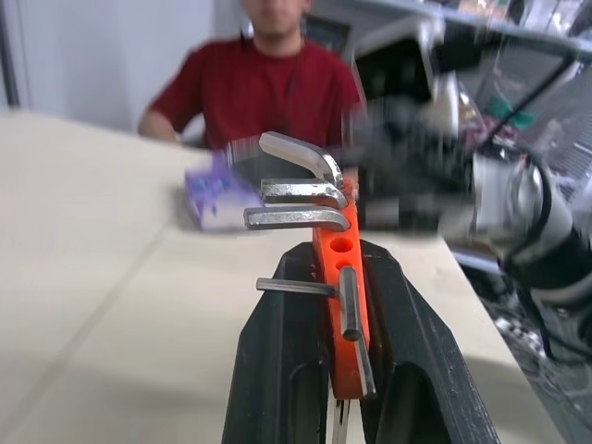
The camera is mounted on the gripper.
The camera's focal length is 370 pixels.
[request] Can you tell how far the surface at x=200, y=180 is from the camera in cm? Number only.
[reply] 45.6
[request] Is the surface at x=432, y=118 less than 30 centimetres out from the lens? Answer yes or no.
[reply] yes
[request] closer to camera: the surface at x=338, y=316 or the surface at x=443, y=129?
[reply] surface at x=338, y=316
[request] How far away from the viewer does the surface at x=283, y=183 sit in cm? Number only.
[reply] 7.6
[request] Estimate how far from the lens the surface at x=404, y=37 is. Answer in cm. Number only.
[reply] 18.5
